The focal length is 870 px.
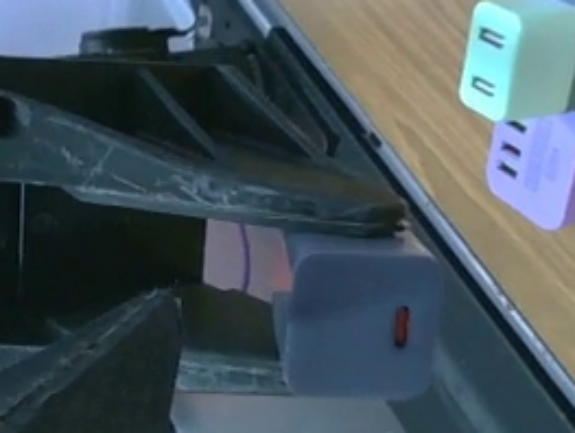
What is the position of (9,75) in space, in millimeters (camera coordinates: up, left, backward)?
(33, 63, -208)

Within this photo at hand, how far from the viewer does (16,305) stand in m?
0.20

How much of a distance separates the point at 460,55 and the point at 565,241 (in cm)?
11.0

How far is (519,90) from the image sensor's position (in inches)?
11.63

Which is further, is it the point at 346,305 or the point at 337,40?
the point at 337,40

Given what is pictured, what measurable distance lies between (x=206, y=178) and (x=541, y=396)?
298mm

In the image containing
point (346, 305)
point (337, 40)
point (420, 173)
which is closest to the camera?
point (346, 305)

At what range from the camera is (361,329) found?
0.16 metres

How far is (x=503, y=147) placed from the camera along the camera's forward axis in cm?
36.8

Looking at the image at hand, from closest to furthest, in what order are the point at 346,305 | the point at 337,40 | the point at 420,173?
the point at 346,305, the point at 420,173, the point at 337,40

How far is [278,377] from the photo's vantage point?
7.01 inches

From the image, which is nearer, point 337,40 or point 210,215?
point 210,215

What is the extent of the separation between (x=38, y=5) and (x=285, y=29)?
0.36 metres

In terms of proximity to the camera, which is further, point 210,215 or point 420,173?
point 420,173

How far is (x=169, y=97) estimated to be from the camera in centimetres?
20.9

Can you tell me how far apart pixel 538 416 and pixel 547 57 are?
0.21m

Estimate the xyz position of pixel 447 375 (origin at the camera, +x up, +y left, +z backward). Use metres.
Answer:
(-0.090, -0.092, -0.489)

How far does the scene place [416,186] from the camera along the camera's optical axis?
0.48 meters

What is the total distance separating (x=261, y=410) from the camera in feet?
2.44

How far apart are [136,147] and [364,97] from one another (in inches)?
13.87

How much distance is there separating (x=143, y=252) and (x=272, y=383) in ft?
0.14

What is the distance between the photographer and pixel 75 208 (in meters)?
0.19

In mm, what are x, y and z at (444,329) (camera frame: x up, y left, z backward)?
(-63, -89, -483)
